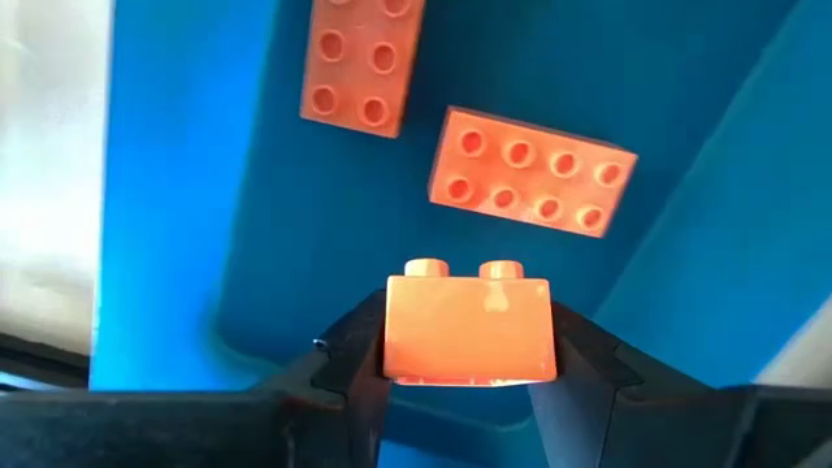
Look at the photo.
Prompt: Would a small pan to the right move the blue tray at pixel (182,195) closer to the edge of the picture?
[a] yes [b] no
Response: a

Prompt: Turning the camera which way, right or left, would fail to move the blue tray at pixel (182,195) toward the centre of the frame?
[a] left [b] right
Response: b

